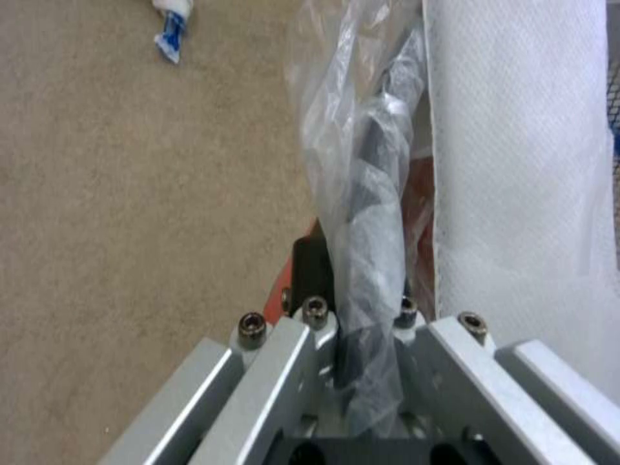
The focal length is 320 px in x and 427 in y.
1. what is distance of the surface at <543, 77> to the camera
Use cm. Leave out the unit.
9.9
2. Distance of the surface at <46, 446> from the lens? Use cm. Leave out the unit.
34.9
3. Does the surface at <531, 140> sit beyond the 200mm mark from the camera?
No
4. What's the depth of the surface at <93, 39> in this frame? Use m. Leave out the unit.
0.548
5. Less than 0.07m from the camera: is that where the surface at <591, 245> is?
No
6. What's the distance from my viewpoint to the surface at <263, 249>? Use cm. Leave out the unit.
48.3
